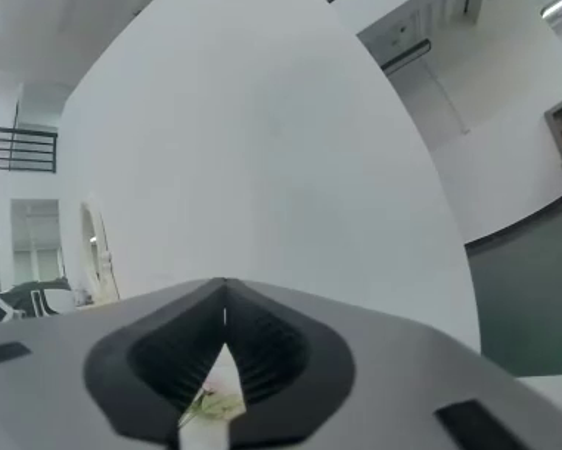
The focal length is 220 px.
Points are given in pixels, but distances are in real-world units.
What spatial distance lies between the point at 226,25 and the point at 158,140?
18.17 inches

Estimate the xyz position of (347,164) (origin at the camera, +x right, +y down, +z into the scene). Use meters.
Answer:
(0.123, -0.105, 0.400)

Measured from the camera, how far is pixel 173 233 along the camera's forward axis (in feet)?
2.242

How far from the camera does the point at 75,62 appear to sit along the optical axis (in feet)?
9.178

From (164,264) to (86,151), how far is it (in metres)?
1.357

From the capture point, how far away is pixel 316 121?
41.1 cm

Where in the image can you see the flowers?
(214, 400)

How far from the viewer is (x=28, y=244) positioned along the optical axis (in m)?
3.928

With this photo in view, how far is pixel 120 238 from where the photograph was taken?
0.931m

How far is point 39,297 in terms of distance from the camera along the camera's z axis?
46.03 inches

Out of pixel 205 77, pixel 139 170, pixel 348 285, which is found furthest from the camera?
pixel 139 170

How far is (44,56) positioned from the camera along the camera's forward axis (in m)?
2.172

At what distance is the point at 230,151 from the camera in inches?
20.50

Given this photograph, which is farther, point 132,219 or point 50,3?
point 50,3

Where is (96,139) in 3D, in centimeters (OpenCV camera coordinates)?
(-121.6, -52.7, 107.2)

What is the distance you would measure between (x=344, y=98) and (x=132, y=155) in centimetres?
87.8

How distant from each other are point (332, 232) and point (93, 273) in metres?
1.700

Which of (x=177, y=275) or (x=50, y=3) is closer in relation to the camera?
(x=177, y=275)
